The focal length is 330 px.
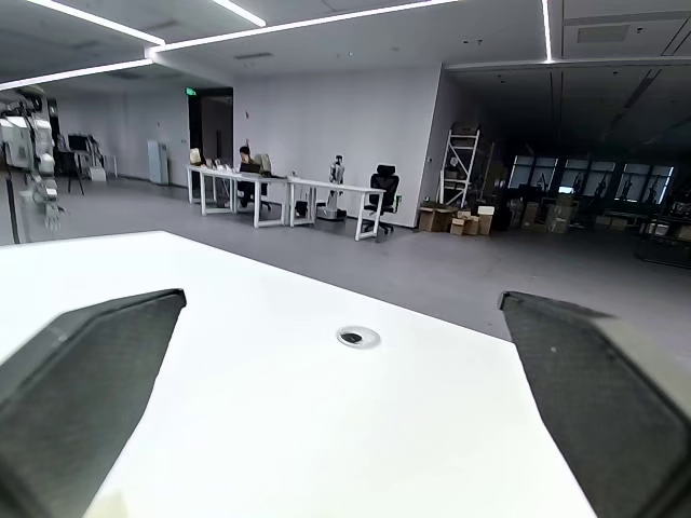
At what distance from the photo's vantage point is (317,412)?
29.6cm

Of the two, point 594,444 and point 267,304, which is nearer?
point 594,444

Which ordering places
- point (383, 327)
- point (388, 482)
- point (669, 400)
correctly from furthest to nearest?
point (383, 327) → point (388, 482) → point (669, 400)

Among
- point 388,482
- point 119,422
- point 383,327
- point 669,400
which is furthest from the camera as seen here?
point 383,327

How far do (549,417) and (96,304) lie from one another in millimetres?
102

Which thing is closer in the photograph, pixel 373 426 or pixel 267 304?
pixel 373 426

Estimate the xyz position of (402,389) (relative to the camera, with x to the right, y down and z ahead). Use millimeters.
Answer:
(60, 116, 340)

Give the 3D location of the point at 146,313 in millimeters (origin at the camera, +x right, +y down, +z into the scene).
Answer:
(-48, 9, 79)

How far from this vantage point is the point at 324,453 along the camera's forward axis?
25.2 cm

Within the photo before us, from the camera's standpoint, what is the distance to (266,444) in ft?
0.84

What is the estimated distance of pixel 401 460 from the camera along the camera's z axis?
25.3cm

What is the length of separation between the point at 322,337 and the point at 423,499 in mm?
236

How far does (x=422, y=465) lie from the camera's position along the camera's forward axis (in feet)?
0.82

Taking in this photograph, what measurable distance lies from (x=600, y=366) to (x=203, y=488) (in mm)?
243

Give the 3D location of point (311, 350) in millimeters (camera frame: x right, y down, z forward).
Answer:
(-41, 90, 400)

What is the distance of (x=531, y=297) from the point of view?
85 millimetres

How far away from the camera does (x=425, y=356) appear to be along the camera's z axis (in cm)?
40.5

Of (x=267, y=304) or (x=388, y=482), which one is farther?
(x=267, y=304)

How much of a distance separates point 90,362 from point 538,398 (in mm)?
98

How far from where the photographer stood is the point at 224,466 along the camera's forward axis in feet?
0.76

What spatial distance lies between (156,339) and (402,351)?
0.36 m

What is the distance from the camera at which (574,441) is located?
0.07 metres
